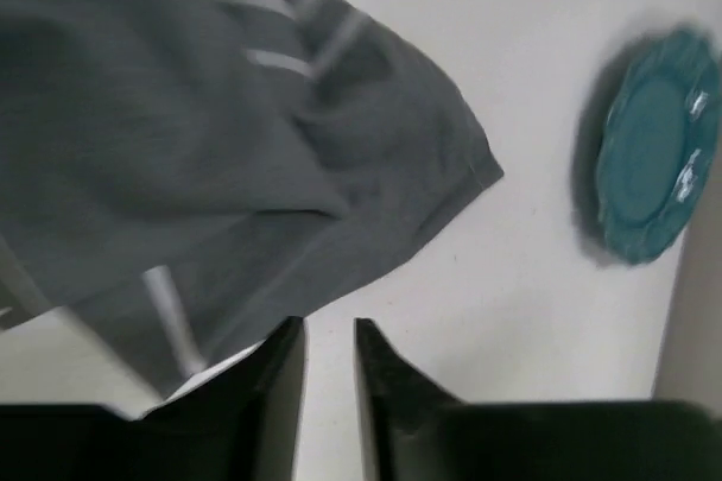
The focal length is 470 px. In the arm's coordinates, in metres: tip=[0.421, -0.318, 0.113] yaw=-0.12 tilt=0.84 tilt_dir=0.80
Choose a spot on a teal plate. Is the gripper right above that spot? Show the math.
Teal plate: at (663, 122)
Where the gripper would land: (244, 278)
Error right in the picture ≈ 0.410 m
Error up in the picture ≈ 0.077 m
Picture right, in the arm's axes = (cos(yaw), sin(yaw)) = (cos(-0.12), sin(-0.12)) = (0.993, -0.120)
Picture up, in the arm's axes = (-sin(yaw), cos(yaw)) = (0.120, 0.993)
Move = error right × picture right + error up × picture up = 0.410 × (0.993, -0.120) + 0.077 × (0.120, 0.993) = (0.416, 0.027) m
Goal = tip + move = (0.421, -0.318) + (0.416, 0.027) = (0.837, -0.291) m
Length of the move = √(0.416² + 0.027²) = 0.417 m
Lined up (within 0.02 m)? 0.417 ≥ 0.02, so no
